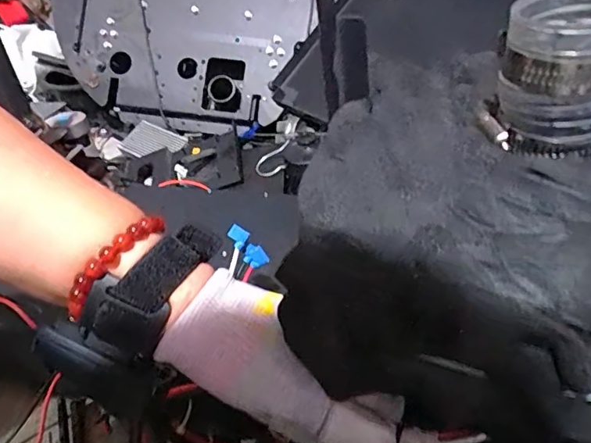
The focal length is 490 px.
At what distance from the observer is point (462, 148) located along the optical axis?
0.657 feet

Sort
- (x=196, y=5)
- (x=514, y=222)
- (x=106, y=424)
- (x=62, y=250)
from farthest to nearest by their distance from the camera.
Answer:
(x=196, y=5) > (x=106, y=424) > (x=62, y=250) > (x=514, y=222)

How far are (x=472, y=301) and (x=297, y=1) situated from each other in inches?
33.74

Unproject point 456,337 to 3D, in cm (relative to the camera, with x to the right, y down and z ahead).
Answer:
(5.4, 3.9, 16.4)

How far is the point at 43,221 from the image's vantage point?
8.28 inches

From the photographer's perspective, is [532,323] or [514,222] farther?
[514,222]

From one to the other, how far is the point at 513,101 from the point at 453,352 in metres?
0.10

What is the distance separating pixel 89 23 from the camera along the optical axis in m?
0.92

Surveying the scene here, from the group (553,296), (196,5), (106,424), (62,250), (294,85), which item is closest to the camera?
(553,296)

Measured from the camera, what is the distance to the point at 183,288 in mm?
225

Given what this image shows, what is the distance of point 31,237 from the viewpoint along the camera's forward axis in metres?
0.21

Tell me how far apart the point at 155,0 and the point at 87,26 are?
0.13 meters

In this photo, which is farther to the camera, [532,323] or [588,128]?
[588,128]

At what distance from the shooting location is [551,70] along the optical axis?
17.5 centimetres

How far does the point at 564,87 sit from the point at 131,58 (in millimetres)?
874

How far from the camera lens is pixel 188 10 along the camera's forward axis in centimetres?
92.2

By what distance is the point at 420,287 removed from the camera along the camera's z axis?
0.16 m

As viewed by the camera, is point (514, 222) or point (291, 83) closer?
point (514, 222)

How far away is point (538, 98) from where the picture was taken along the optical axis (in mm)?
187

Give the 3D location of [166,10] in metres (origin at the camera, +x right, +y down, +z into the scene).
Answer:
(-0.236, -0.385, 0.920)

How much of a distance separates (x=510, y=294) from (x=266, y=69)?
81.3cm

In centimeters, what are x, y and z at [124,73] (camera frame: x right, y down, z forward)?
(-31.3, -27.2, 92.0)

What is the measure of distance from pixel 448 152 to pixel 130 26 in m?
0.87
